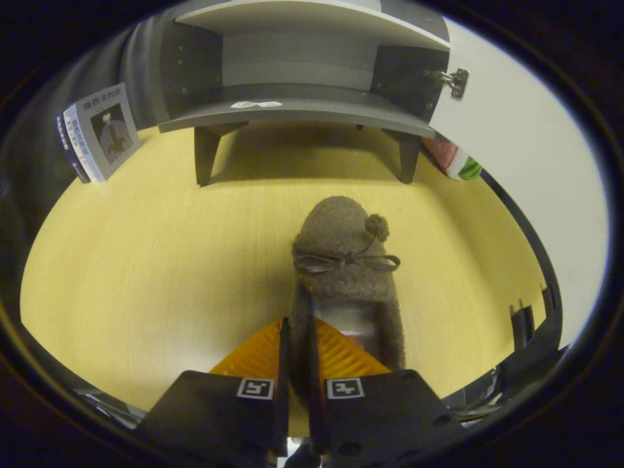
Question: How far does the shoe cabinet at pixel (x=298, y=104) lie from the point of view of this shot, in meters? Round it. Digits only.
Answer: 0.21

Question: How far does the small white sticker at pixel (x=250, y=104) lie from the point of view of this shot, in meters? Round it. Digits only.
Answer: 0.20

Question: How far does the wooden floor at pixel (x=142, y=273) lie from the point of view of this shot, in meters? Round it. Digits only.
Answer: 0.19

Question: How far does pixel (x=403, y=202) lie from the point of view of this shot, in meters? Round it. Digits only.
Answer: 0.31

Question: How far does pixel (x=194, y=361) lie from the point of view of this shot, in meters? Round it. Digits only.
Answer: 0.15

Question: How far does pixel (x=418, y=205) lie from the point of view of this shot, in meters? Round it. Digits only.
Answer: 0.31

